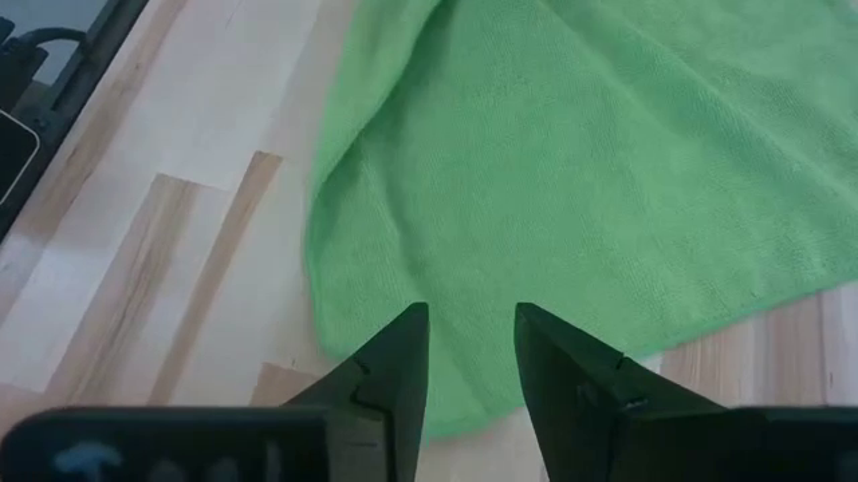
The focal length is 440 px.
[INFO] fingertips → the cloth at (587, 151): 16 cm
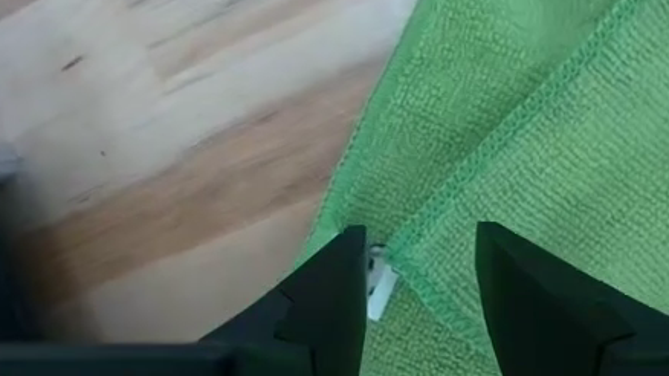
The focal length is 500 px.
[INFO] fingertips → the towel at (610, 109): 6 cm
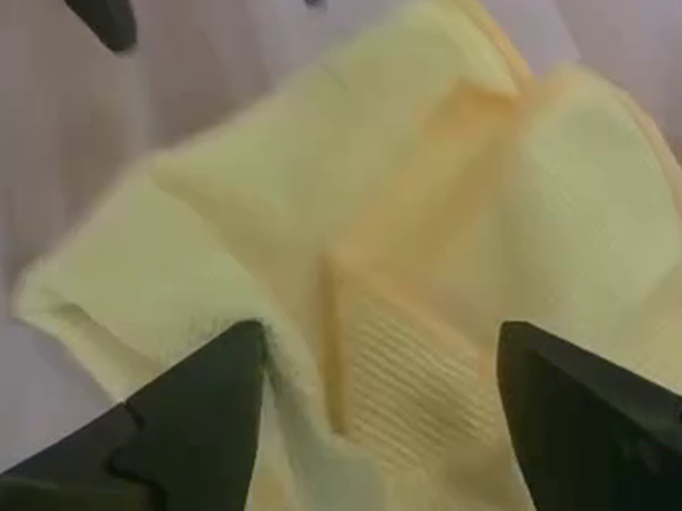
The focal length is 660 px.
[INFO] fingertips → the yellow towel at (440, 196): 4 cm
